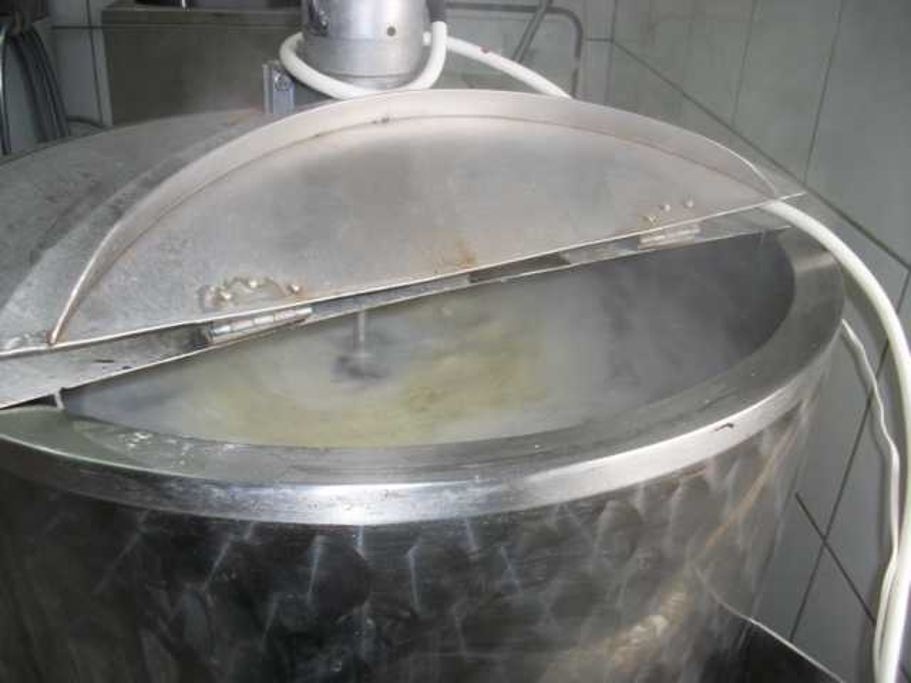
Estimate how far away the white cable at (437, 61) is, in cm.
68.1
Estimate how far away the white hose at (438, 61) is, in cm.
68.1
